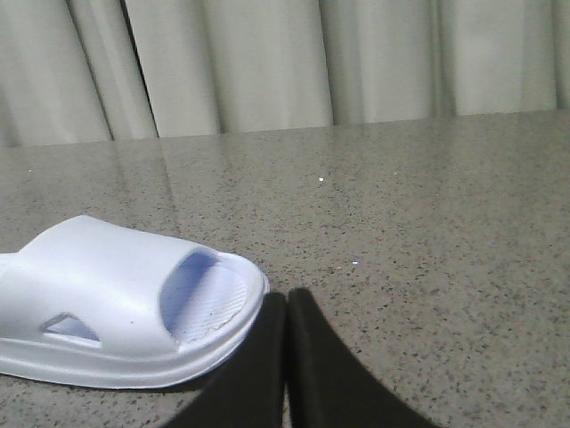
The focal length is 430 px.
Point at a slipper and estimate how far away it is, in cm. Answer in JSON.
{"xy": [117, 312], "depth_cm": 21.0}
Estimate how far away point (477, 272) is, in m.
0.269
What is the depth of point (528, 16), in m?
0.532
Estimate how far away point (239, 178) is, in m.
0.466
